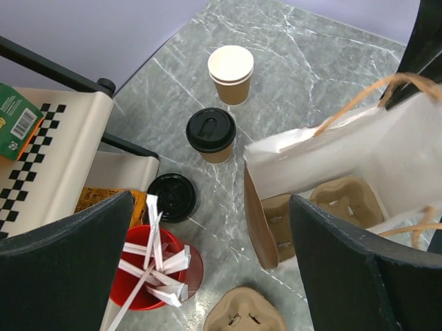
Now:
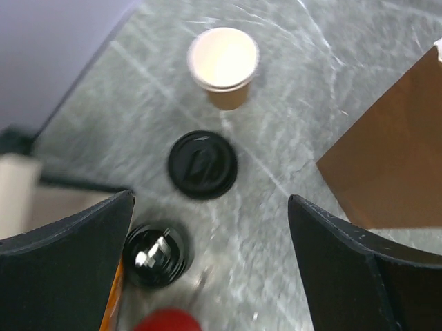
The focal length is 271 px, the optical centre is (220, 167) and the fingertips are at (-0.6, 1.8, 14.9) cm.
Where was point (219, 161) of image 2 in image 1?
[223, 125]
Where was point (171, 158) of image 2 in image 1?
[190, 123]
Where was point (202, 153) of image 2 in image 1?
[211, 119]
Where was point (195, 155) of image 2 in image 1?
[207, 120]
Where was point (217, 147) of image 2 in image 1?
[223, 117]
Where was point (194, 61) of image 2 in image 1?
[210, 64]
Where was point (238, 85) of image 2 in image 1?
[239, 80]
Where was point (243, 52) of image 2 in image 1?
[244, 60]
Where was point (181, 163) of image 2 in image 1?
[197, 125]
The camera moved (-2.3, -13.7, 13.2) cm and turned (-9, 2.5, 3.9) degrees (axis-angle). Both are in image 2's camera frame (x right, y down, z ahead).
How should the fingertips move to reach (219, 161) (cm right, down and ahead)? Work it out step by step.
In image 1: (223, 125)
Lens distortion: small
Corrected for the turn = (223, 125) rotated by (9, -2.5, -3.9) degrees = (207, 80)
Parallax in y = 80 - 161 = -81 px
Pixels from centre = 80 - 167 = -87 px
Depth = (focal length * move down - pixels from centre * move ahead) / parallax = (271 * (-13.7) - (-87) * 13.2) / (-81) = (-3712.7 - (-1148.4)) / (-81) = -2564.3 / (-81) = 31.7 cm
Right of the camera: about 0.0 cm
Down from the camera: about -0.6 cm
Offset = (right, down, depth) - fingertips = (0.0, -0.6, 31.7) - (-0.6, 1.8, 14.9) = (0.6, -2.4, 16.8) cm
Is that point where the fingertips would close? no
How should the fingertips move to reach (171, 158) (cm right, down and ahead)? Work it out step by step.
In image 1: (190, 123)
Lens distortion: small
Corrected for the turn = (190, 123) rotated by (9, -2.5, -3.9) degrees = (172, 80)
Parallax in y = 80 - 158 = -78 px
Pixels from centre = 80 - 167 = -87 px
Depth = (focal length * move down - pixels from centre * move ahead) / parallax = (271 * (-13.7) - (-87) * 13.2) / (-78) = (-3712.7 - (-1148.4)) / (-78) = -2564.3 / (-78) = 32.9 cm
Right of the camera = (x - centre x) * depth / focal length = (171 - 220) * 32.9 / 271 = -5.9 cm
Down from the camera = (y - centre y) * depth / focal length = (158 - 167) * 32.9 / 271 = -1.1 cm
Offset = (right, down, depth) - fingertips = (-5.9, -1.1, 32.9) - (-0.6, 1.8, 14.9) = (-5.3, -2.9, 18.0) cm
Is that point where the fingertips would close? no
